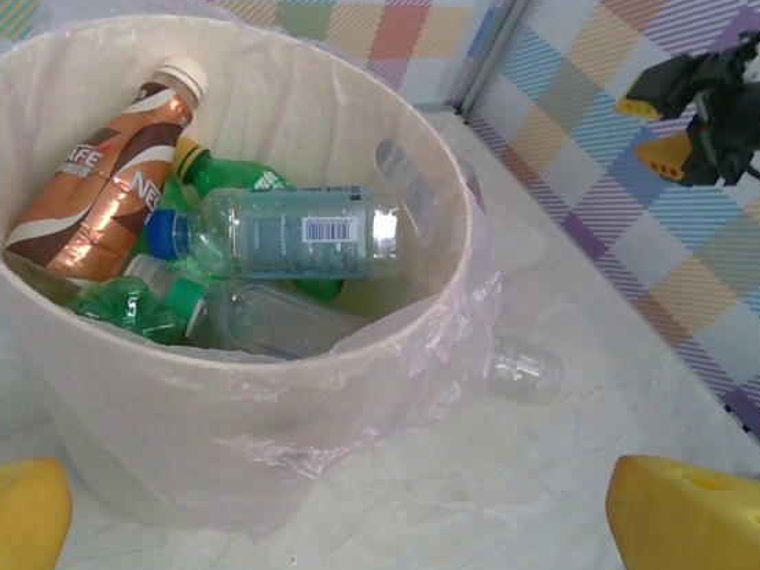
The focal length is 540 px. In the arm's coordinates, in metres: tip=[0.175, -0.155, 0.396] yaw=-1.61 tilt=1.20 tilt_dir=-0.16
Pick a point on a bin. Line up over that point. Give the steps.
Bin: pixel (183, 436)
Spot straight below the gripper: below the picture
Gap right in the picture ≈ -0.027 m
Gap up in the picture ≈ 0.056 m
Picture right, in the arm's axes = (cos(yaw), sin(yaw)) = (cos(-1.61), sin(-1.61)) = (-0.039, -0.999)
Picture up, in the arm's axes = (-sin(yaw), cos(yaw)) = (0.999, -0.039)
Move = gap right × picture right + gap up × picture up = -0.027 × (-0.039, -0.999) + 0.056 × (0.999, -0.039) = (0.057, 0.025) m
Target = tip + move = (0.175, -0.155) + (0.057, 0.025) = (0.232, -0.130) m
Length of the move = √(0.057² + 0.025²) = 0.062 m
Lined up before the move (within 0.02 m)? 0.062 ≥ 0.02, so no
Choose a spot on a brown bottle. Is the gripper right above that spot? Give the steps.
Brown bottle: pixel (73, 239)
Spot straight below the gripper: below the picture
Gap right in the picture ≈ -0.104 m
Gap up in the picture ≈ 0.179 m
Picture right, in the arm's axes = (cos(yaw), sin(yaw)) = (cos(-1.61), sin(-1.61)) = (-0.039, -0.999)
Picture up, in the arm's axes = (-sin(yaw), cos(yaw)) = (0.999, -0.039)
Move = gap right × picture right + gap up × picture up = -0.104 × (-0.039, -0.999) + 0.179 × (0.999, -0.039) = (0.183, 0.097) m
Target = tip + move = (0.175, -0.155) + (0.183, 0.097) = (0.358, -0.058) m
Length of the move = √(0.183² + 0.097²) = 0.207 m
Lined up (within 0.02 m)? 0.207 ≥ 0.02, so no
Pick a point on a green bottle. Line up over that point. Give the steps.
Green bottle: pixel (205, 172)
Spot straight below the gripper: below the picture
Gap right in the picture ≈ -0.046 m
Gap up in the picture ≈ 0.289 m
Picture right, in the arm's axes = (cos(yaw), sin(yaw)) = (cos(-1.61), sin(-1.61)) = (-0.039, -0.999)
Picture up, in the arm's axes = (-sin(yaw), cos(yaw)) = (0.999, -0.039)
Move = gap right × picture right + gap up × picture up = -0.046 × (-0.039, -0.999) + 0.289 × (0.999, -0.039) = (0.291, 0.035) m
Target = tip + move = (0.175, -0.155) + (0.291, 0.035) = (0.466, -0.120) m
Length of the move = √(0.291² + 0.035²) = 0.293 m
Lined up before the move (within 0.02 m)? 0.293 ≥ 0.02, so no
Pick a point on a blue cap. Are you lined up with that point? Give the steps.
Blue cap: pixel (162, 236)
Spot straight below the gripper: below the picture
Gap right in the picture ≈ -0.062 m
Gap up in the picture ≈ 0.215 m
Picture right, in the arm's axes = (cos(yaw), sin(yaw)) = (cos(-1.61), sin(-1.61)) = (-0.039, -0.999)
Picture up, in the arm's axes = (-sin(yaw), cos(yaw)) = (0.999, -0.039)
Move = gap right × picture right + gap up × picture up = -0.062 × (-0.039, -0.999) + 0.215 × (0.999, -0.039) = (0.217, 0.054) m
Target = tip + move = (0.175, -0.155) + (0.217, 0.054) = (0.392, -0.101) m
Length of the move = √(0.217² + 0.054²) = 0.224 m
Lined up (within 0.02 m)? 0.224 ≥ 0.02, so no
